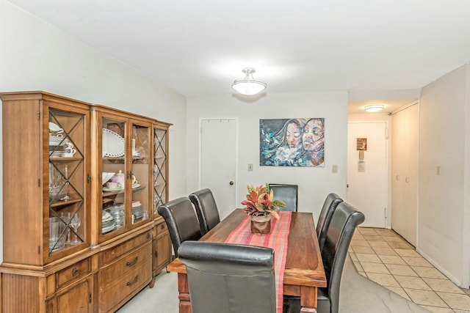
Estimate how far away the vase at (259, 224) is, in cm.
213.9
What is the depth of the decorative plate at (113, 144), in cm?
243.8
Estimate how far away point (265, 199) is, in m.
2.125
